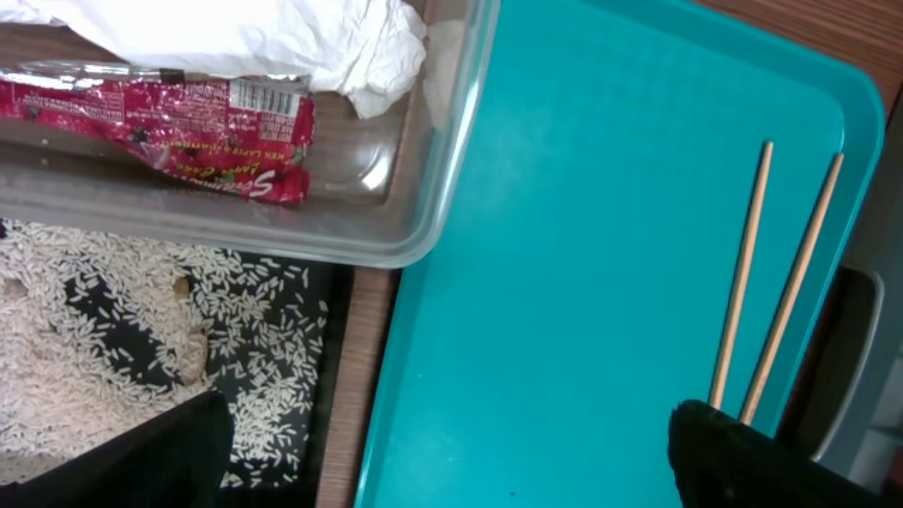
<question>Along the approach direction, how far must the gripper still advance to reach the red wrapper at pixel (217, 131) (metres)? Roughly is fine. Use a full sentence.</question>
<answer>Ignoring sideways offset, the red wrapper at pixel (217, 131) is ahead of the fingertips along the tool axis by 0.16 m.</answer>
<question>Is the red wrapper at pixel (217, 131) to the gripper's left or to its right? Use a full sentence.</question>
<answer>Relative to the end effector, the red wrapper at pixel (217, 131) falls on the left.</answer>
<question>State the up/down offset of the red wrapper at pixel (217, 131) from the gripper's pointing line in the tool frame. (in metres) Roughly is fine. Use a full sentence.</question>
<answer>Measured in the wrist cam image, the red wrapper at pixel (217, 131)'s vertical distance from the end effector's aim line is 0.03 m up.</answer>
